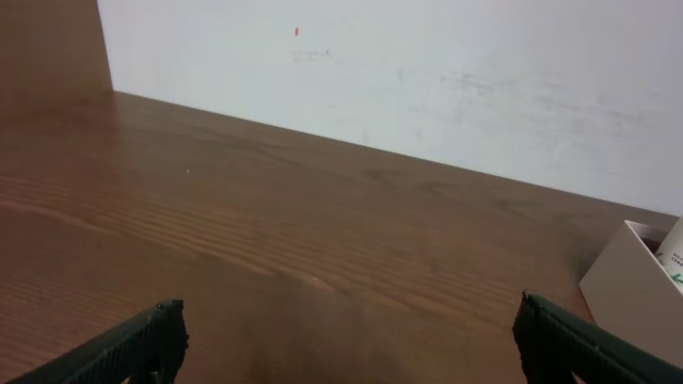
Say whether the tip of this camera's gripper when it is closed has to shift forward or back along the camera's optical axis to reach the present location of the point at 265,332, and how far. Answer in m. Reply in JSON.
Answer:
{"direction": "forward", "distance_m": 0.182}

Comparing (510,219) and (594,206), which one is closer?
(510,219)

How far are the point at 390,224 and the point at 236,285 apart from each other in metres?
0.200

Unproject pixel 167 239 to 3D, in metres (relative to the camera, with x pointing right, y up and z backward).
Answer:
(-0.180, -0.047, -0.350)

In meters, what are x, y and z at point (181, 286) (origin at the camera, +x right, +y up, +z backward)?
(-0.143, -0.082, -0.303)

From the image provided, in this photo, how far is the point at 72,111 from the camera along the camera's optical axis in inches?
22.17

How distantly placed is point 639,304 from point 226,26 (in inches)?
25.25

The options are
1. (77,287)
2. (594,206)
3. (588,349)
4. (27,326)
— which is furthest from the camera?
(594,206)

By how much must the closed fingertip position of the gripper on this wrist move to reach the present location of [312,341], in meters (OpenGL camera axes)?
(-0.025, -0.086, -0.182)

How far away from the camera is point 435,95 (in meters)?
0.560

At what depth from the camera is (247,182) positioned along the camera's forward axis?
461mm

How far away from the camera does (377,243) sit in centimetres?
39.6

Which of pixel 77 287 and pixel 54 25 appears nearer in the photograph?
pixel 77 287

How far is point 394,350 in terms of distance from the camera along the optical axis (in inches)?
11.13

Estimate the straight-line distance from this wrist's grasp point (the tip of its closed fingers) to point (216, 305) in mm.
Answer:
232

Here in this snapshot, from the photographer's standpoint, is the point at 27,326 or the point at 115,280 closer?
the point at 27,326

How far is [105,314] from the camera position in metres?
0.268

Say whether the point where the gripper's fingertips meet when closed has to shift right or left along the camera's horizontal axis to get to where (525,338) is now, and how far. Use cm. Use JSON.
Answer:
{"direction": "right", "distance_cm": 4.3}

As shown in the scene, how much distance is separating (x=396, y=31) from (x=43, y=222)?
19.78 inches

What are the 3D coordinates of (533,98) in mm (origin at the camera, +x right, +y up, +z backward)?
(293, 146, -535)

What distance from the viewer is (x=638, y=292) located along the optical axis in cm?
29.5

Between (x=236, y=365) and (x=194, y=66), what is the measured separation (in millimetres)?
538

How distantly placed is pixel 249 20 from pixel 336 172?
288mm

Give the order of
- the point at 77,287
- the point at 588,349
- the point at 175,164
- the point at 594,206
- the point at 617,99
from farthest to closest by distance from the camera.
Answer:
the point at 594,206 → the point at 617,99 → the point at 175,164 → the point at 77,287 → the point at 588,349

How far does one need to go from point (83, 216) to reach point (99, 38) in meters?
0.422

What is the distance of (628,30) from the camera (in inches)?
18.50

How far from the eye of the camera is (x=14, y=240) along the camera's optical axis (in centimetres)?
31.6
